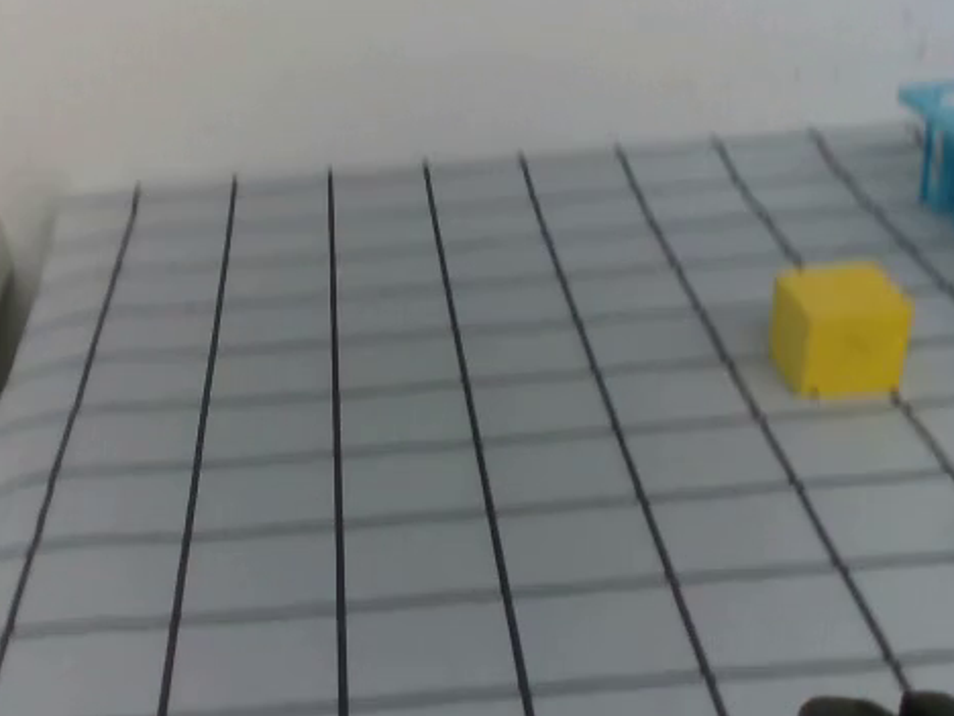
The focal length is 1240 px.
the yellow cube seen at column 842, row 329 grasp width - 4.9 centimeters.
the yellow cube seen at column 842, row 329 camera depth - 42.7 centimeters.
